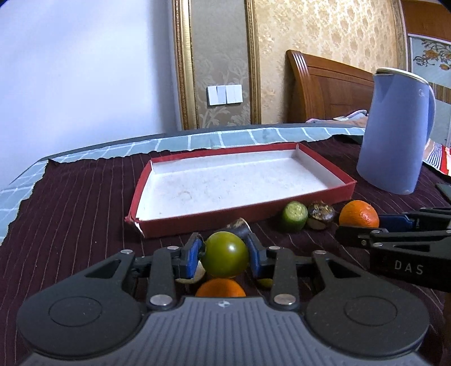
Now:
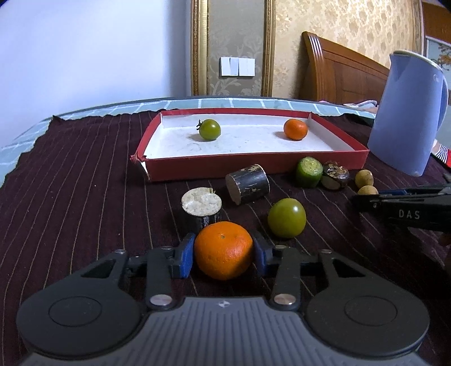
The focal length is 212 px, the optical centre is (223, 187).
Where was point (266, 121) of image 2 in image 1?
[253, 157]
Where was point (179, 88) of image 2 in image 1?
[169, 120]
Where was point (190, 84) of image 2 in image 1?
[180, 116]
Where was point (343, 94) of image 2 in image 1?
[332, 108]
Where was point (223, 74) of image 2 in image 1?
[211, 103]
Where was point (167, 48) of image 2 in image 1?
[154, 81]
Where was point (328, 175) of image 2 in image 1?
[313, 217]
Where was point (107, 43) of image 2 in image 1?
[95, 80]
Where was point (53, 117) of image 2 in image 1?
[49, 160]
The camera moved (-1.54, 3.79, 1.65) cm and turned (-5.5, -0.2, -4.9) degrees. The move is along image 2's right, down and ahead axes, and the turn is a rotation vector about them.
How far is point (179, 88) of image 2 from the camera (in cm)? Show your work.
Same point in image 1: (169, 120)
Lens distortion: too large to triangulate
Depth by eye ≈ 90.5 cm
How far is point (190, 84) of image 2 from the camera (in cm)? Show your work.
Same point in image 1: (180, 116)
Lens distortion: too large to triangulate
Depth by eye ≈ 84.0 cm
